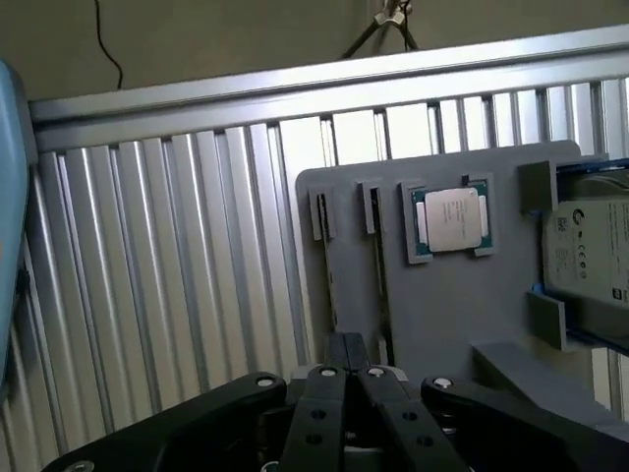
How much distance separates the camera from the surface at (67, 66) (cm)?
111.5
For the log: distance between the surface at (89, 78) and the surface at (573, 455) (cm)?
136.0
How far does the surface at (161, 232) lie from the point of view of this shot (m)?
0.293
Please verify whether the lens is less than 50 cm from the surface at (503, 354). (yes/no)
yes
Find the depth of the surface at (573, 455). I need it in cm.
7.1
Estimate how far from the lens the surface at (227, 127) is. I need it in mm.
289
